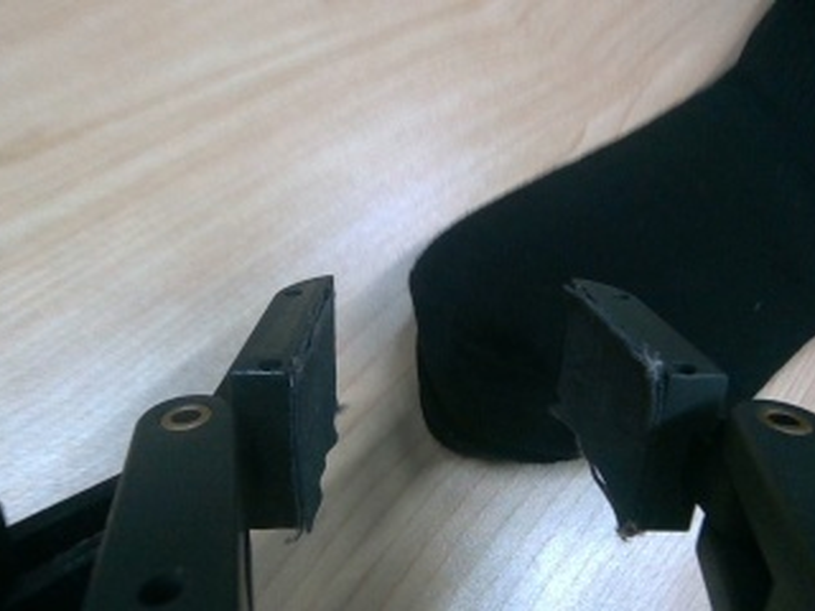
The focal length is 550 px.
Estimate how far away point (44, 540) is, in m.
0.061
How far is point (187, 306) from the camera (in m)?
0.138
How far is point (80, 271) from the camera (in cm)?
13.8
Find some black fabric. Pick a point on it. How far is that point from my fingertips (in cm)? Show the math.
Where the fingertips would meet: pixel (450, 337), depth ≈ 11.2 cm
Black fabric: pixel (757, 207), depth ≈ 16.9 cm
Ahead = object depth - fingertip depth = 16.9 - 11.2 = 5.7 cm
Right of the fingertips ≈ 10.0 cm
Down from the fingertips ≈ -3.7 cm
Distance = √(ahead² + right² + down²) = √(5.7² + 10.0² + (-3.7)²) = 12.1 cm
